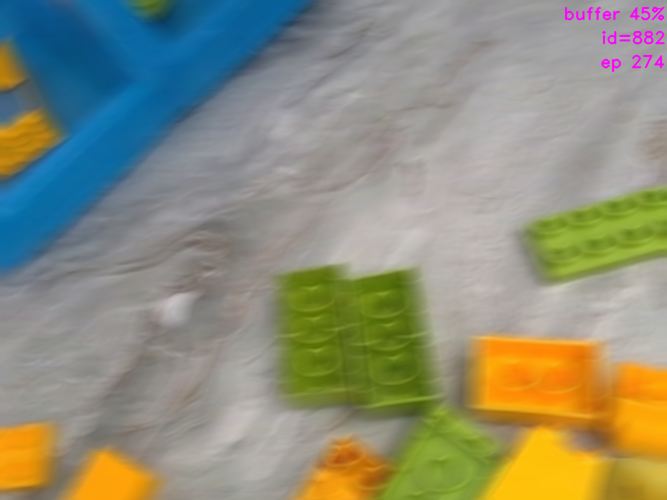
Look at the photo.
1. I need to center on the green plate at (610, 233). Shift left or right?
right
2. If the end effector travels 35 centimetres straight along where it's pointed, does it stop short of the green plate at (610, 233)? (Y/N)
N
